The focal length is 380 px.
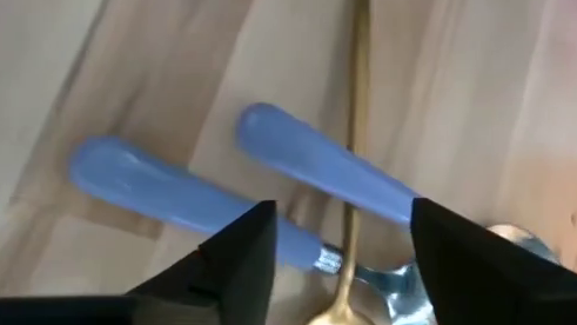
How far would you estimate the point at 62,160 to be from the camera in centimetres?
11.9

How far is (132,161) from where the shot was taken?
120 mm

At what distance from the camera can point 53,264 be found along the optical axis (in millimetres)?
118

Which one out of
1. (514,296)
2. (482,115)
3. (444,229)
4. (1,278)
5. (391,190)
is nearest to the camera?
(514,296)

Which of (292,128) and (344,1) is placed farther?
(344,1)

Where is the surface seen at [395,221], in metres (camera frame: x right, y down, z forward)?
(0.042, 0.023, 0.149)

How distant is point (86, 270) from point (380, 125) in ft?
0.377

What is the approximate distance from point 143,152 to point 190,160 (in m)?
0.015

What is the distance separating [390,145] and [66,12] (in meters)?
0.122

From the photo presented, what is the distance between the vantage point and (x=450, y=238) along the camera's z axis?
7.9 cm

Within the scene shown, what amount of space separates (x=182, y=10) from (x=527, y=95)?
0.161 m

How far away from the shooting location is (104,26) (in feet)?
0.399

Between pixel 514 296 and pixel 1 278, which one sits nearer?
pixel 514 296

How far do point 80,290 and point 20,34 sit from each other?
78 millimetres

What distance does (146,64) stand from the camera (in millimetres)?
125

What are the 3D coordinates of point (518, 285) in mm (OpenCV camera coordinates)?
(37, 20, 59)

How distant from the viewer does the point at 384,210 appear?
5.56 inches

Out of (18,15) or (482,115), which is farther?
(482,115)

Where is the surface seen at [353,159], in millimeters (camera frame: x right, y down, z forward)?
(23, -1, 134)

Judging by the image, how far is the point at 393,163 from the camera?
0.155 meters

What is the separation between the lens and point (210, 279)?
63mm

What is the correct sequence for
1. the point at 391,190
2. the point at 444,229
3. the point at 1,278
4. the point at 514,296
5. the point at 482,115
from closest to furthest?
the point at 514,296 < the point at 444,229 < the point at 1,278 < the point at 391,190 < the point at 482,115
